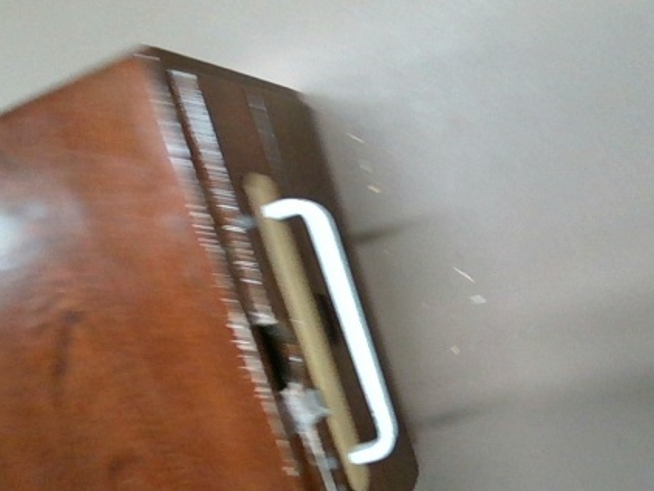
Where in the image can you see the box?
[72,386]

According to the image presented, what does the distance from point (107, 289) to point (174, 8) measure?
297mm

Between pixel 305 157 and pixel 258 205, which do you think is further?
pixel 305 157

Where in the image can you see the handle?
(342, 316)

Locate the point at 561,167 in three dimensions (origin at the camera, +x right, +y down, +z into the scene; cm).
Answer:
(17.8, -5.9, 45.0)

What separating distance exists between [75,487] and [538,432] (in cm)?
34.9

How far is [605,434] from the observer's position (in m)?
0.46

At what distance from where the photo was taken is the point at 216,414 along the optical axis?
1.065 ft

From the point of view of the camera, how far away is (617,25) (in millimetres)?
427

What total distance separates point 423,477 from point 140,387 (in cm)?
28.9

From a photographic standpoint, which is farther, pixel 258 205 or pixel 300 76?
pixel 300 76

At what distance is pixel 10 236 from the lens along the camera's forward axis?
0.35 meters

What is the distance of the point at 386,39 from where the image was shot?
1.574 ft

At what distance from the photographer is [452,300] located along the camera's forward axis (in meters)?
0.49

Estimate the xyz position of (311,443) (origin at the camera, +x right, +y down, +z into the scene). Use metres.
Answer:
(-0.009, 0.110, 0.327)

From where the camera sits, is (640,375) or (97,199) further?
(640,375)

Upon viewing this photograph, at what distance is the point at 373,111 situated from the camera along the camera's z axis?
0.49 metres

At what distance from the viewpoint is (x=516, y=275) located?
18.52 inches

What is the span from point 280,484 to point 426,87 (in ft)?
1.02
